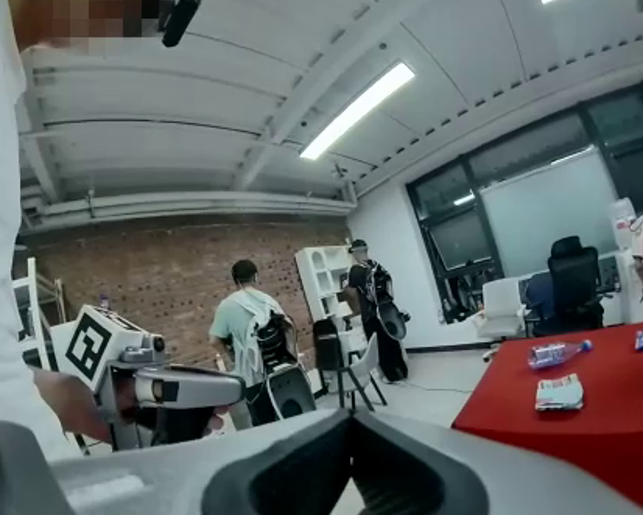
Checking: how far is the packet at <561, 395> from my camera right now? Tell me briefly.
The packet at <561, 395> is at a depth of 0.321 meters.
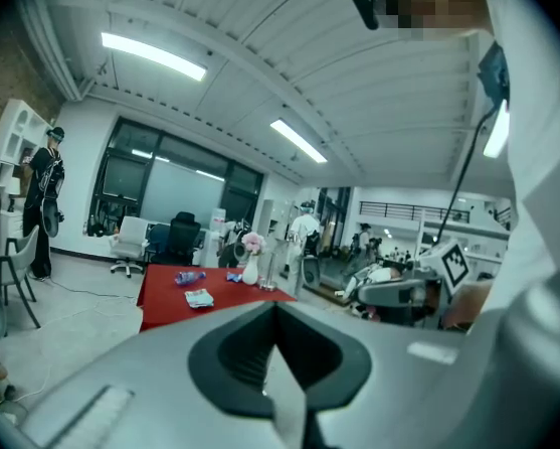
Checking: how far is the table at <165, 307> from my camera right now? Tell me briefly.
The table at <165, 307> is at a depth of 0.477 meters.
